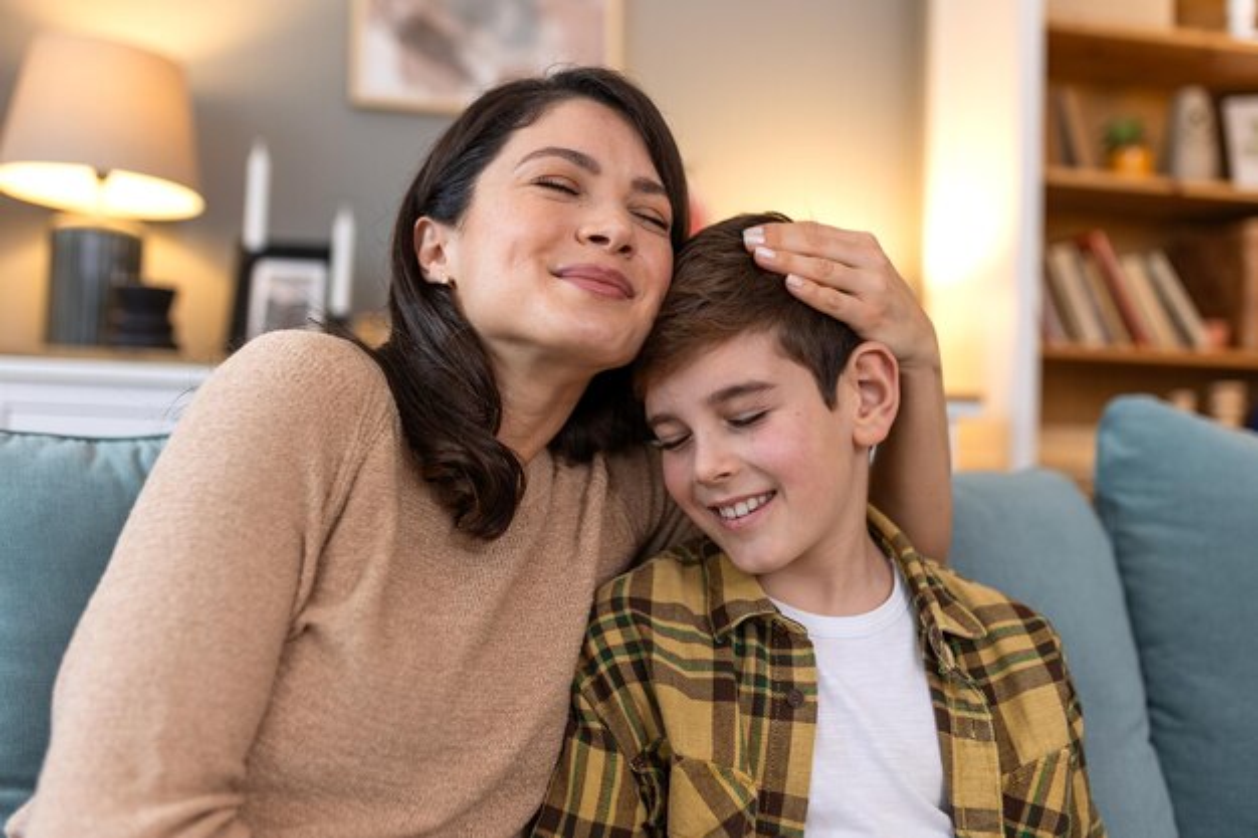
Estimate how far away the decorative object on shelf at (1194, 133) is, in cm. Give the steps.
Opposite edges: (1194, 85), (1194, 181)
Actual span ≈ 26.5 cm
Span in pixels = 181 - 85 = 96 px
Focal length ≈ 1090 px
Distance from the camera = focal length * actual span / span in pixels = 1090 * 26.5 / 96 = 300.9 cm
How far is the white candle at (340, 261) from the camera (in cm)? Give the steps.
Opposite edges: (345, 205), (339, 318)
Actual span ≈ 25.0 cm
Span in pixels = sqrt((345 - 339)^2 + (318 - 205)^2) = 113 px
Distance from the camera = focal length * actual span / span in pixels = 1090 * 25.0 / 113 = 241.2 cm
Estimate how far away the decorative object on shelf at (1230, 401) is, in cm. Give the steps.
Opposite edges: (1230, 379), (1230, 428)
Actual span ≈ 13.4 cm
Span in pixels = 428 - 379 = 49 px
Distance from the camera = focal length * actual span / span in pixels = 1090 * 13.4 / 49 = 298.1 cm
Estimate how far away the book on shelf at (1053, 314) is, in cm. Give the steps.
Opposite edges: (1044, 276), (1062, 342)
Actual span ≈ 18.3 cm
Span in pixels = sqrt((1062 - 1044)^2 + (342 - 276)^2) = 68 px
Distance from the camera = focal length * actual span / span in pixels = 1090 * 18.3 / 68 = 293.3 cm
